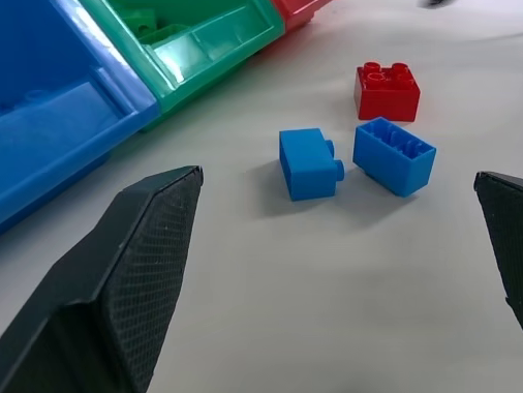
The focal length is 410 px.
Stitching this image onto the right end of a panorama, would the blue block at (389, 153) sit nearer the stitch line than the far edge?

no

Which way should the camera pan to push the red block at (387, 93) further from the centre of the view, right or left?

left

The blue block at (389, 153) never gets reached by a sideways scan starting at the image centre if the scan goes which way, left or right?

left

